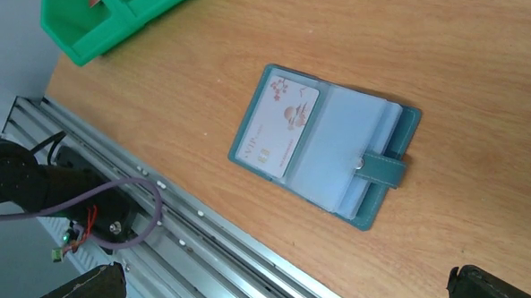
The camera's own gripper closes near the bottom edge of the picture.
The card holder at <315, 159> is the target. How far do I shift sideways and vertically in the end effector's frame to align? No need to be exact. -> Right by 0.02 metres; down by 0.05 metres
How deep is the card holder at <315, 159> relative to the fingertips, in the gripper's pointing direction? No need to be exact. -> 0.19 metres
